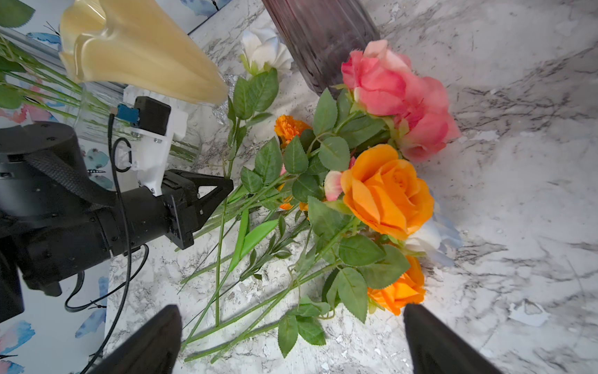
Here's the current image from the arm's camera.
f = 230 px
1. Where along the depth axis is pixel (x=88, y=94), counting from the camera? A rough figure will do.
0.31 m
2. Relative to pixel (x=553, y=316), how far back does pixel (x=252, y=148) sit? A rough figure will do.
0.19 m
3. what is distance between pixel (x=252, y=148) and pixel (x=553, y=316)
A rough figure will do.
0.39 m
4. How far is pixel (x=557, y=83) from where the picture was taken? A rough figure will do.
0.23 m
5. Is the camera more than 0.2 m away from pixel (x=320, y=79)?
yes
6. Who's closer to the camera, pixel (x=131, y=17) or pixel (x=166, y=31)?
pixel (x=131, y=17)
